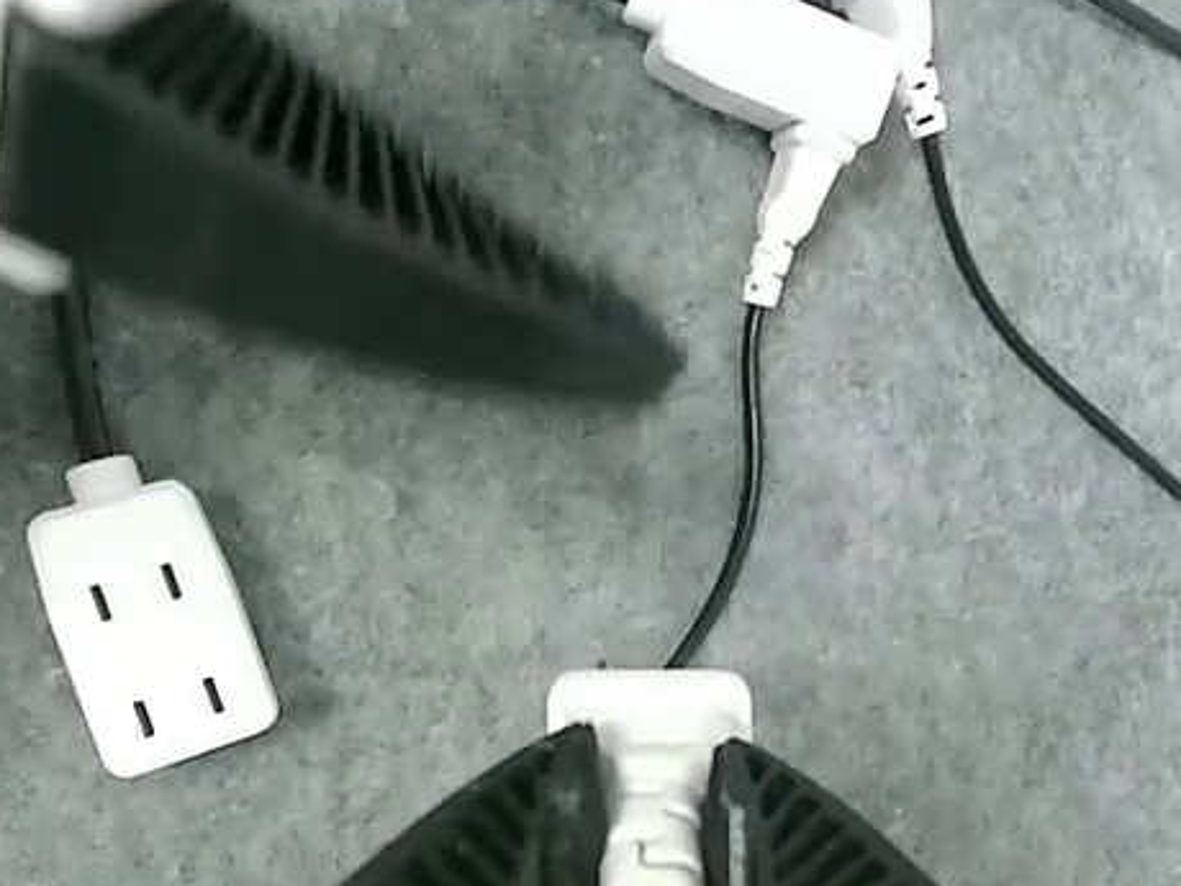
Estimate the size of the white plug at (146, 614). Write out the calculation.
True span ~ 5.6 cm
Endpoints: (93, 464), (197, 754)
Apparent span = sqrt((197 - 93)**2 + (754 - 464)**2) = 308 px
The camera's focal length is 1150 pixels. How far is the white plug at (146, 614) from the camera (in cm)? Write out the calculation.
Distance = focal length * true span / apparent span = 1150 * 5.6 / 308 = 20.9 cm
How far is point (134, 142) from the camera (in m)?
0.105
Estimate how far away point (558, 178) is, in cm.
24.8
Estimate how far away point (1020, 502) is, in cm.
29.3
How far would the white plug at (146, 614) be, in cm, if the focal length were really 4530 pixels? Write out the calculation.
Distance = focal length * true span / apparent span = 4530 * 5.6 / 308 = 82.4 cm
